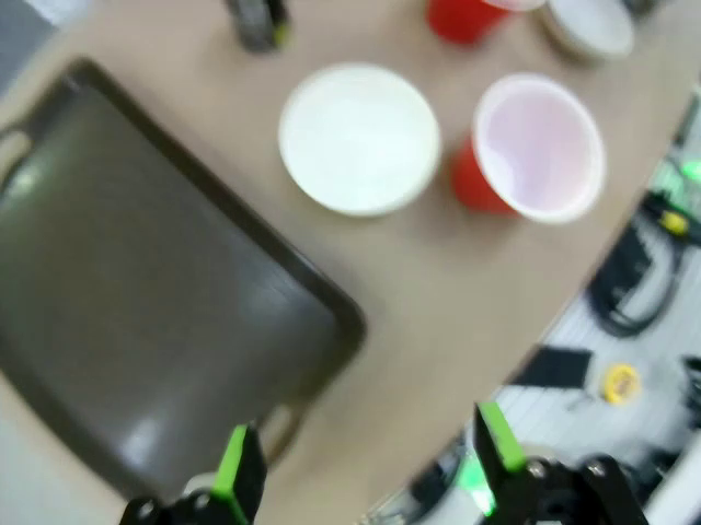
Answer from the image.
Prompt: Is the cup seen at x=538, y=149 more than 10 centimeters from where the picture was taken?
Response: Yes.

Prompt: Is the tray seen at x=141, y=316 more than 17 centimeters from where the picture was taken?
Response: Yes.

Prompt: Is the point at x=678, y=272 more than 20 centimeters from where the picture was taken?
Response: Yes.

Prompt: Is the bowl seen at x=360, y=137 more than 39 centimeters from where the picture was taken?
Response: No.

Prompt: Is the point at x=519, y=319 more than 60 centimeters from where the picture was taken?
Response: No.

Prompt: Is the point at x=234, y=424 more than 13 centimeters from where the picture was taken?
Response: Yes.

